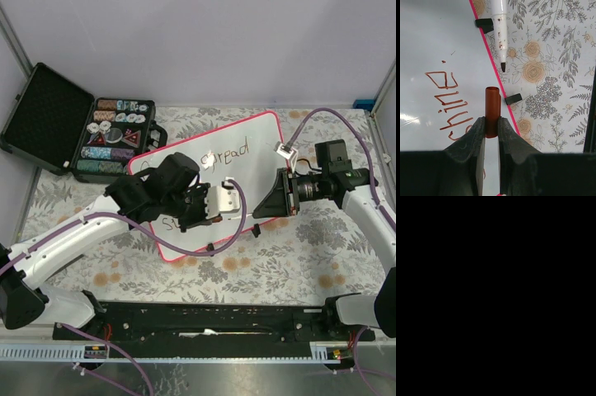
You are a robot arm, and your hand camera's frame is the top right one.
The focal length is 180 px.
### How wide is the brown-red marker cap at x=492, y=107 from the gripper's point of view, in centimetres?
1.2cm

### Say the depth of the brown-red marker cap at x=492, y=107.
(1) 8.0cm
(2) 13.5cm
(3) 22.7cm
2

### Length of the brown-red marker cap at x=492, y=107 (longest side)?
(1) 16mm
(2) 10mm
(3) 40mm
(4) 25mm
3

